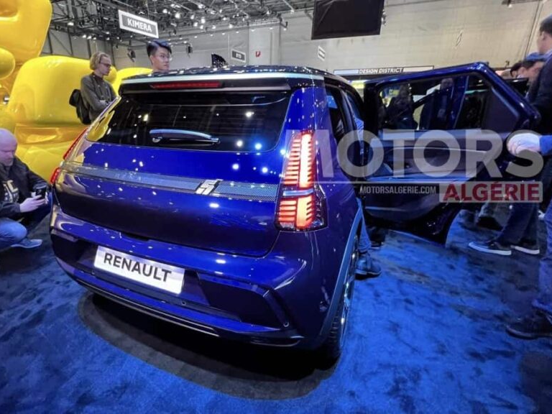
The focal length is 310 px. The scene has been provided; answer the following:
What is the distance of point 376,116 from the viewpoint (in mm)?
2851

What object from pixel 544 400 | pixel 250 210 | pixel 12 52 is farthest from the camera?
pixel 12 52

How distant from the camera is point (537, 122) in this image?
211 cm

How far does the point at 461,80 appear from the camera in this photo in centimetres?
288

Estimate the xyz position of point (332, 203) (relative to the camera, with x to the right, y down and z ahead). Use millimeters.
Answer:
(228, -14, 1310)

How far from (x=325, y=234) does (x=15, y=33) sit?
5.63 metres

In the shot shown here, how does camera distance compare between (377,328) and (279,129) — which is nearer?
(279,129)

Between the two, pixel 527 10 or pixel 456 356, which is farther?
pixel 527 10

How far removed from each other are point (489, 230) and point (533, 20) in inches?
474

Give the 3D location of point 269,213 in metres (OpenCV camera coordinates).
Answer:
(-0.03, 0.02, 1.11)

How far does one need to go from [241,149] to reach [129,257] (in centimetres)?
67

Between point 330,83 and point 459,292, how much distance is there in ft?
6.14

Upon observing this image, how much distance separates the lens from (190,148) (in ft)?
4.25

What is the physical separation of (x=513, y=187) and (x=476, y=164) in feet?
0.91

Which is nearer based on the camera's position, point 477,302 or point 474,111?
point 477,302

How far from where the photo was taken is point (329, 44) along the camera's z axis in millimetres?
14715

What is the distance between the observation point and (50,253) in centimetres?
255

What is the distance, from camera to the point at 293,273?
1.13 m

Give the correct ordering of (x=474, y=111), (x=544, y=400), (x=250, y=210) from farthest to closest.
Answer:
(x=474, y=111)
(x=544, y=400)
(x=250, y=210)

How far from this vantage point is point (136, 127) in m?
1.46

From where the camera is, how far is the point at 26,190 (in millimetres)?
2438

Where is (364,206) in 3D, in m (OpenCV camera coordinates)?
(0.70, 0.00, 2.58)

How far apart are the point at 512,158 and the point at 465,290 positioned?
40.3 inches
